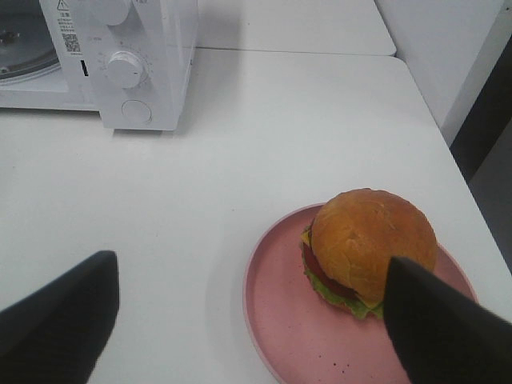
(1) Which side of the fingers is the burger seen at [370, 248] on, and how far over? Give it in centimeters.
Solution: I'd say 8.5 centimeters right.
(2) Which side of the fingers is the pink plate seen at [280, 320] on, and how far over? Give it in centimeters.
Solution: I'd say 2.4 centimeters right.
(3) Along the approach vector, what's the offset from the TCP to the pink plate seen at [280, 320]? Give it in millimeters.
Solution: 171 millimeters ahead.
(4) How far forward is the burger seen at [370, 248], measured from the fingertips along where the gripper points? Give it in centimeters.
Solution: 15.0 centimeters more.
